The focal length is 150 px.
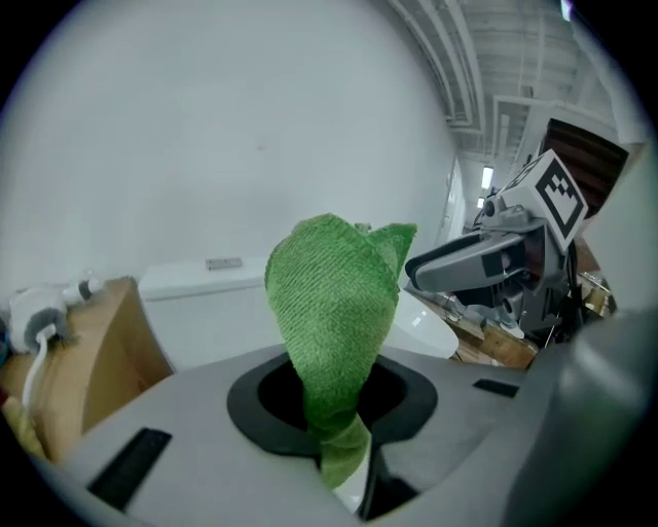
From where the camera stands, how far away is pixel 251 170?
428 millimetres

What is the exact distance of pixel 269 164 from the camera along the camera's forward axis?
0.457 metres

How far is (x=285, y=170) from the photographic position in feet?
1.638

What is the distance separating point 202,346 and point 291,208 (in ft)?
1.743

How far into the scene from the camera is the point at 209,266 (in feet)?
0.984

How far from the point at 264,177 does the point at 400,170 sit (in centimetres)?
96.4

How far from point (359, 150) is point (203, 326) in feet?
3.029

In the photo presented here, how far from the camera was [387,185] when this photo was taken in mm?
916

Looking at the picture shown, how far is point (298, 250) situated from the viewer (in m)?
0.057

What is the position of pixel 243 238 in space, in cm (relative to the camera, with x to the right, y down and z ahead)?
(-29.5, -8.8, 49.4)

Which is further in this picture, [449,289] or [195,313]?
[195,313]

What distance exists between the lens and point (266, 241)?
55.7cm

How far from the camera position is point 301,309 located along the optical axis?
56mm

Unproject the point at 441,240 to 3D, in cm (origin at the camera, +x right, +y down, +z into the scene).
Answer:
(203.9, -42.5, 243.1)

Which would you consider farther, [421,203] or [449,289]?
[421,203]

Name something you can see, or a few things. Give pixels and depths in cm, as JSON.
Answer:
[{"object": "green cloth", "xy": [334, 329], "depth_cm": 5.3}, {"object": "toilet tank", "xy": [200, 277], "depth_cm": 26.9}]

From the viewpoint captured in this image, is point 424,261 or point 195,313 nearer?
point 424,261

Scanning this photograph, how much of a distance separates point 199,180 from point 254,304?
0.392 meters
